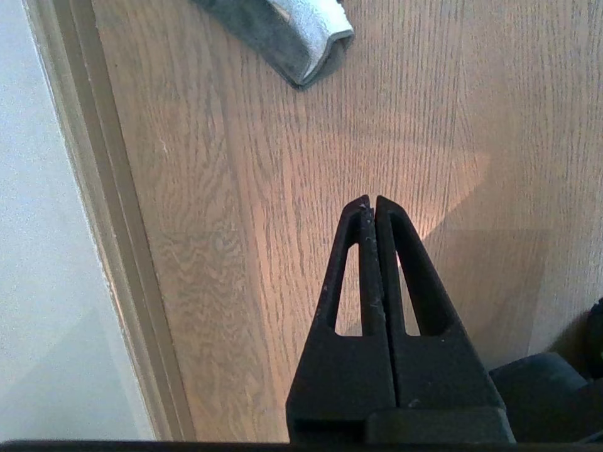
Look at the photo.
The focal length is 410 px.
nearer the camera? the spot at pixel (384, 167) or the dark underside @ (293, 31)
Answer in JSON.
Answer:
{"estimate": "dark underside @ (293, 31)"}
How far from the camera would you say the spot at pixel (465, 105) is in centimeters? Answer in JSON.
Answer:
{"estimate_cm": 43}
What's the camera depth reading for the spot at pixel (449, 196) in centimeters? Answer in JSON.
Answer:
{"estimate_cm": 47}
